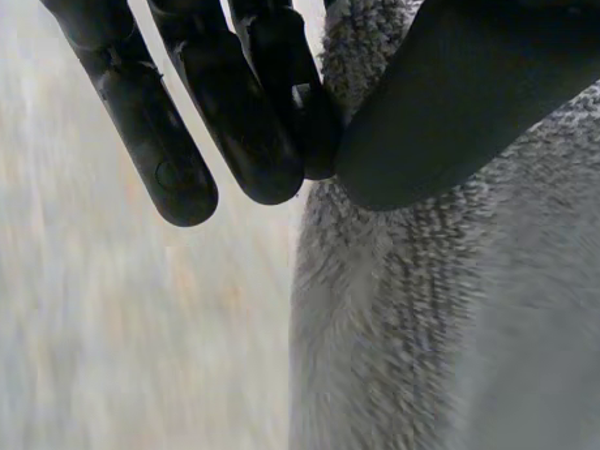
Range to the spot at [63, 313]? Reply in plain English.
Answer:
Maybe 666 millimeters.
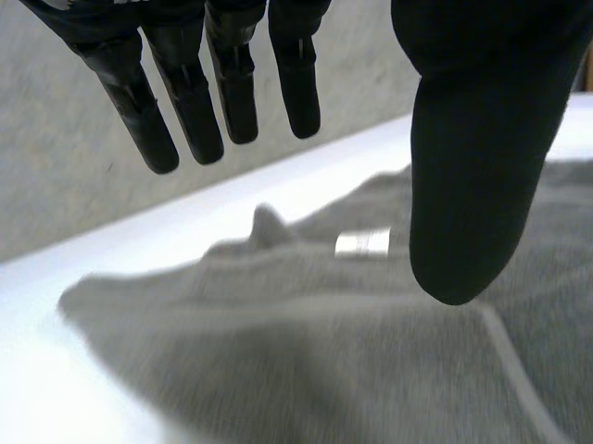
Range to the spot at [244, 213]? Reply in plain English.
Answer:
Maybe 624 millimeters.
